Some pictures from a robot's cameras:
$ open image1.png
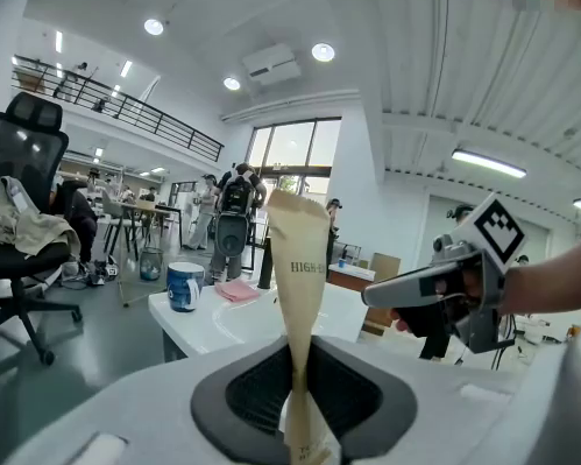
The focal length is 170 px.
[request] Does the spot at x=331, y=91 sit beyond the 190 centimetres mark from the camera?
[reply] yes
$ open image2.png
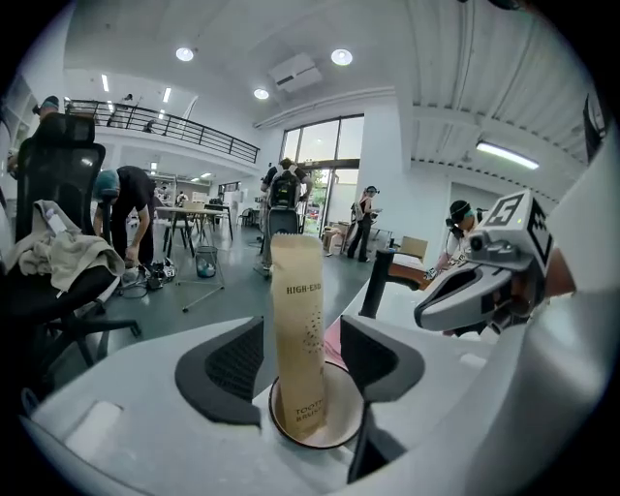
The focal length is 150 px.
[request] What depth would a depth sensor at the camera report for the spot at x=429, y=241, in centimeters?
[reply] 287 centimetres
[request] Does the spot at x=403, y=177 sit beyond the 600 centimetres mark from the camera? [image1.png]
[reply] no
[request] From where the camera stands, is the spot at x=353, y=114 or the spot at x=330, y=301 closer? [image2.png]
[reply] the spot at x=330, y=301
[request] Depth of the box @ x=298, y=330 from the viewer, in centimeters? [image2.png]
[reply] 10 centimetres
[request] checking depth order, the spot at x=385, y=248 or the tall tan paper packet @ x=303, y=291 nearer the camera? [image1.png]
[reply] the tall tan paper packet @ x=303, y=291
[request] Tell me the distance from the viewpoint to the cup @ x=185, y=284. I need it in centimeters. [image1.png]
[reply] 30 centimetres
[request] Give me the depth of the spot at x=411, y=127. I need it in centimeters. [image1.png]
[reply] 186 centimetres
